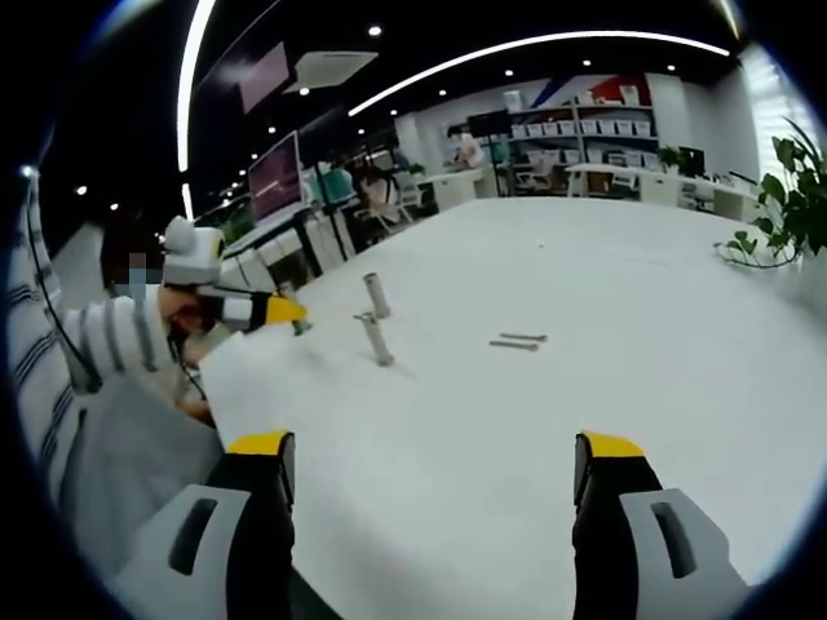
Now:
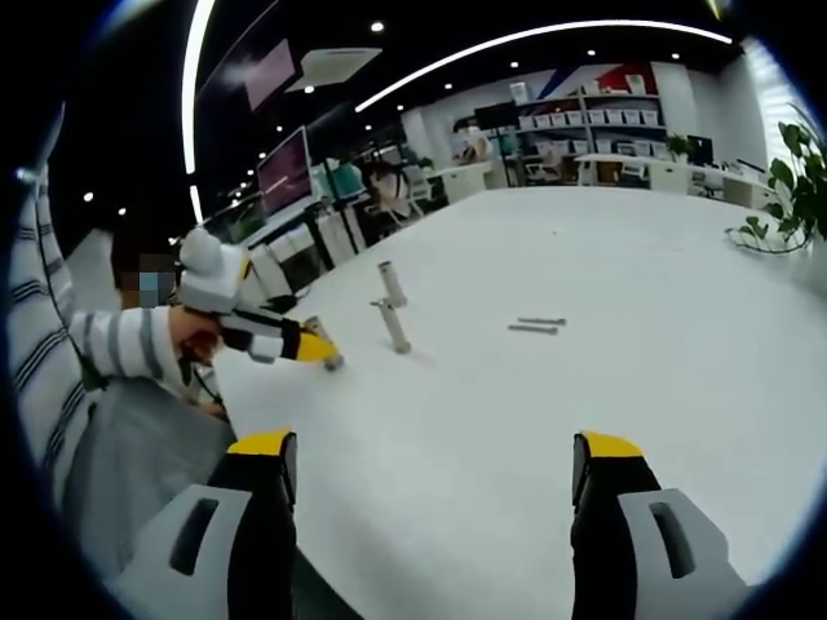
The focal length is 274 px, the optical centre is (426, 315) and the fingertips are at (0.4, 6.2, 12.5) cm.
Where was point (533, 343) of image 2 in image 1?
[516, 357]
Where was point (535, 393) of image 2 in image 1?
[515, 408]
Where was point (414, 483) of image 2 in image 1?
[395, 492]
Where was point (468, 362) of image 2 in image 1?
[449, 376]
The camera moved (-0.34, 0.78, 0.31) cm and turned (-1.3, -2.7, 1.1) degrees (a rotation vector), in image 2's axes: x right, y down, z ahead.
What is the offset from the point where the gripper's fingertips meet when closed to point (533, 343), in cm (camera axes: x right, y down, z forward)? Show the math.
In image 1: (516, 357)
Lens distortion: small
Without the rotation = (516, 357) rotated by (1.3, 2.7, -1.1) degrees = (531, 349)
Shift in y = 349 - 343 = 6 px, too small to triangulate
Estimated depth: about 25.3 cm
Right of the camera: about 10.4 cm
Down from the camera: about 2.7 cm
From the fingertips = (right, down, depth) - fingertips = (10.4, 2.7, 25.3) - (0.4, 6.2, 12.5) = (10.0, -3.5, 12.8) cm
Would closing now pinch that exact spot? no
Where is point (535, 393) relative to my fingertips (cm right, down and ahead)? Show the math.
In image 1: (515, 408)
Lens distortion: small
Without the rotation = (515, 408) rotated by (1.3, 2.7, -1.1) degrees = (531, 401)
Shift in y = 401 - 393 = 8 px, too small to triangulate
Estimated depth: about 20.3 cm
Right of the camera: about 8.8 cm
Down from the camera: about 6.3 cm
From the fingertips = (right, down, depth) - fingertips = (8.8, 6.3, 20.3) - (0.4, 6.2, 12.5) = (8.4, 0.1, 7.8) cm
Would closing now pinch that exact spot? no
